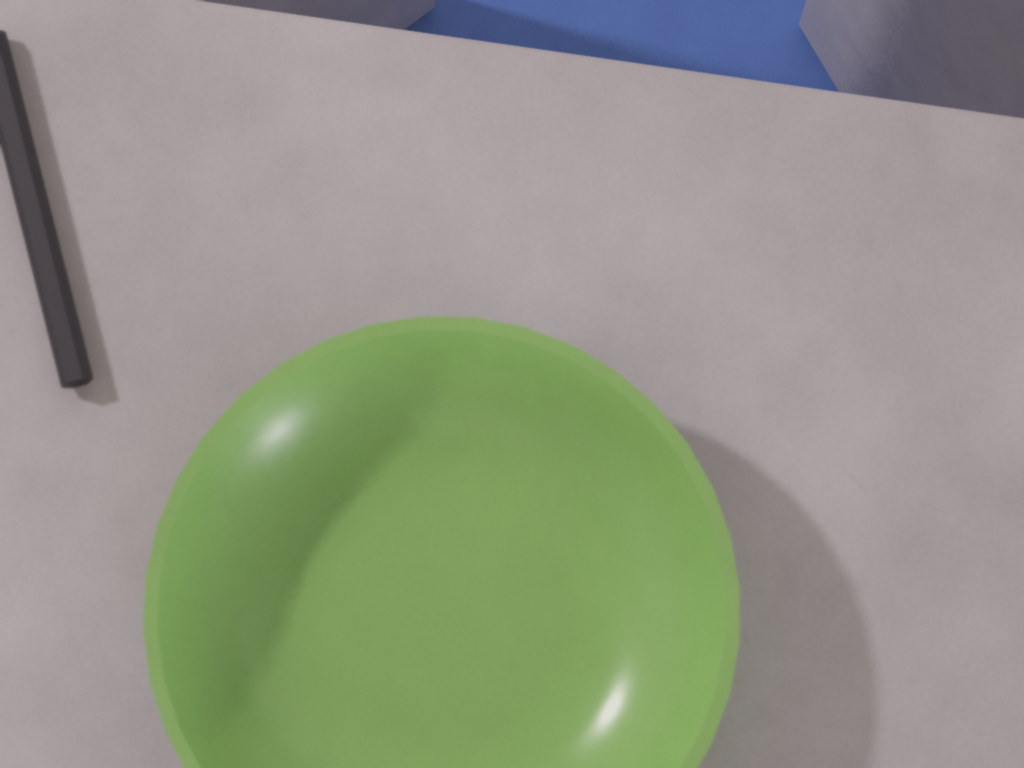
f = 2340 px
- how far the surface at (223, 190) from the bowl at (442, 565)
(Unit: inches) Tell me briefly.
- About 3.9 in.
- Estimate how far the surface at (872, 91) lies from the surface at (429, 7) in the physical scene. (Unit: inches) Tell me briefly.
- It comes to 8.2 in.
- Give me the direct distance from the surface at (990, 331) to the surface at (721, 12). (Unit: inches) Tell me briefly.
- Approximately 22.9 in.
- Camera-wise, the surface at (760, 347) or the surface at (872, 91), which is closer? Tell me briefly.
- That's the surface at (760, 347).
